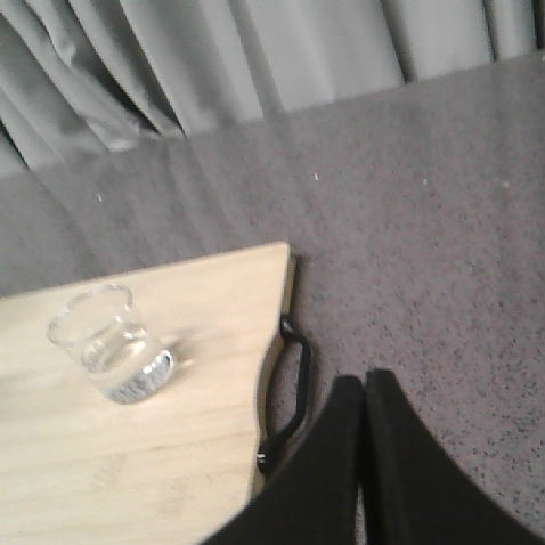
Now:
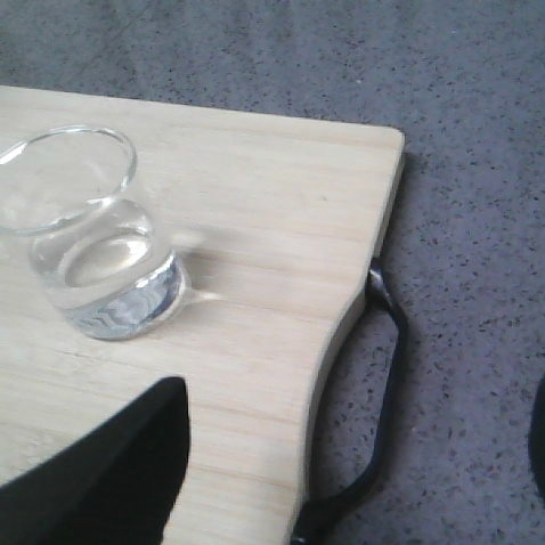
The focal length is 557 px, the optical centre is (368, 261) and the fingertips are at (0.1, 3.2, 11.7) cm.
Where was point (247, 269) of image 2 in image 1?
[208, 342]
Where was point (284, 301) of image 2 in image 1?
[232, 351]
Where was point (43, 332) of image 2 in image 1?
[97, 411]
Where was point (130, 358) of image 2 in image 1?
[150, 406]
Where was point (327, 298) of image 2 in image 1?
[257, 342]
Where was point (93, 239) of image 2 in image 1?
[115, 347]
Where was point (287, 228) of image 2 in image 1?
[227, 314]
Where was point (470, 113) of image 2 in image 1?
[332, 221]
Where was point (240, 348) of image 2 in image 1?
[210, 381]
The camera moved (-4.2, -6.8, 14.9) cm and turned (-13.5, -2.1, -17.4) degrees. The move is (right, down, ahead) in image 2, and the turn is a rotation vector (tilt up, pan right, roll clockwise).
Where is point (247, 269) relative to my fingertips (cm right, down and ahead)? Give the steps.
Match in image 1: (208, 342)
Lens distortion: small
Without the rotation = (208, 342) rotated by (13.5, 2.1, 17.4) degrees = (232, 164)
Shift in y = 164 - 269 = -105 px
Pixels from centre = 164 - 261 = -97 px
Depth = (focal length * move down - pixels from centre * move ahead) / shift = (557 * (-6.8) - (-97) * 14.9) / (-105) = (-3787.6 - (-1445.3)) / (-105) = -2342.3 / (-105) = 22.3 cm
Right of the camera = (x - centre x) * depth / focal length = (247 - 368) * 22.3 / 557 = -4.8 cm
Down from the camera = (y - centre y) * depth / focal length = (269 - 261) * 22.3 / 557 = 0.3 cm
Offset = (right, down, depth) - fingertips = (-4.8, 0.3, 22.3) - (0.1, 3.2, 11.7) = (-4.9, -2.9, 10.6) cm
Would closing now pinch that exact spot? no
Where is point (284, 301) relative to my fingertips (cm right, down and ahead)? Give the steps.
Match in image 1: (232, 351)
Lens distortion: small
Without the rotation = (232, 351) rotated by (13.5, 2.1, 17.4) degrees = (253, 179)
Shift in y = 179 - 301 = -122 px
Pixels from centre = 179 - 261 = -82 px
Depth = (focal length * move down - pixels from centre * move ahead) / shift = (557 * (-6.8) - (-82) * 14.9) / (-122) = (-3787.6 - (-1221.8)) / (-122) = -2565.8 / (-122) = 21.0 cm
Right of the camera = (x - centre x) * depth / focal length = (284 - 368) * 21.0 / 557 = -3.2 cm
Down from the camera = (y - centre y) * depth / focal length = (301 - 261) * 21.0 / 557 = 1.5 cm
Offset = (right, down, depth) - fingertips = (-3.2, 1.5, 21.0) - (0.1, 3.2, 11.7) = (-3.3, -1.7, 9.3) cm
Would closing now pinch that exact spot? no
